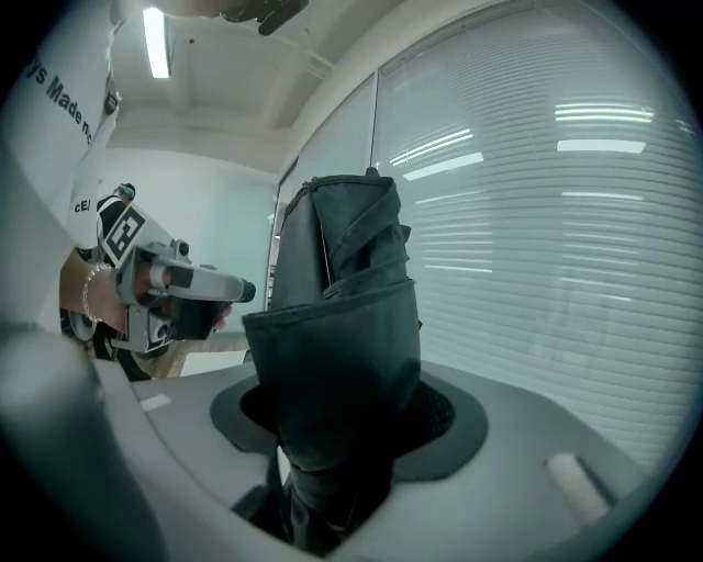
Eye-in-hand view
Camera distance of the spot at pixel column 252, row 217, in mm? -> Approx. 2173 millimeters
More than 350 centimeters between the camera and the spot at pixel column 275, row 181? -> No
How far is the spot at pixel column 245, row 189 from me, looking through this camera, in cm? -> Approx. 204.8 centimeters
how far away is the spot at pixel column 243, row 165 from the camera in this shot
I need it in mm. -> Approx. 1958 millimeters
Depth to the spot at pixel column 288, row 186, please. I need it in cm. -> Approx. 222.3 centimeters
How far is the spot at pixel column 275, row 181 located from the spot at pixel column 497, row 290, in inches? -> Approx. 115.1 inches
